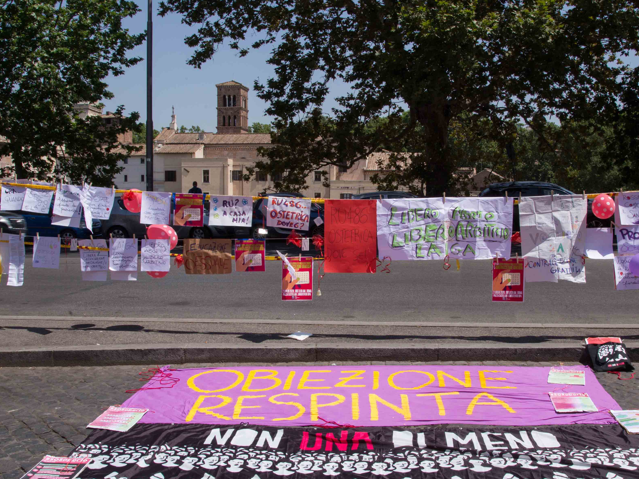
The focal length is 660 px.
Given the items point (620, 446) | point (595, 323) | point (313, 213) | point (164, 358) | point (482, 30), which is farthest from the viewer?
point (482, 30)

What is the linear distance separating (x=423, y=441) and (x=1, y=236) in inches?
242

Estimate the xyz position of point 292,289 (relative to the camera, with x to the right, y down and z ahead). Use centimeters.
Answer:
(-32, 61, 796)

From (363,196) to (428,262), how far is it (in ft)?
16.7

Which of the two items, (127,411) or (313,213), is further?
(313,213)

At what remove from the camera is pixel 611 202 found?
24.3ft

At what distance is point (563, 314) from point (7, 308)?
855cm

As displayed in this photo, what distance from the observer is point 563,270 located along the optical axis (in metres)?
7.52

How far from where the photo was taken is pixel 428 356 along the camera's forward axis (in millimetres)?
6936

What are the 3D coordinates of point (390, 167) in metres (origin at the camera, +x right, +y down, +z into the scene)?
(2.94, -2.93, 26.93)

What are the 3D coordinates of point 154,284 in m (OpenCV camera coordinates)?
(-3.14, 0.86, 12.77)

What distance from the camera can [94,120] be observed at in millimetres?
26193

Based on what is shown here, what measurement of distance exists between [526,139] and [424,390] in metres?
51.7

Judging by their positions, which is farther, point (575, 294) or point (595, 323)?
point (575, 294)

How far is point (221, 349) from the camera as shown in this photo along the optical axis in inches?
277

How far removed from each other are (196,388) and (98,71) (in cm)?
2125

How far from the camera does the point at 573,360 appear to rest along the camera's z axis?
22.6ft

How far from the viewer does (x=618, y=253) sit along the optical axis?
7665mm

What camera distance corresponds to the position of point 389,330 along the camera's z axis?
8.00m

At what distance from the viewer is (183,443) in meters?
4.86

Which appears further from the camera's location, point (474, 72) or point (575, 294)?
point (474, 72)

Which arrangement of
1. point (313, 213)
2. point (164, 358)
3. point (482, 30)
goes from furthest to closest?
point (482, 30) > point (313, 213) > point (164, 358)

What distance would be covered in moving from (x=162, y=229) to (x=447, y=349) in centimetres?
361
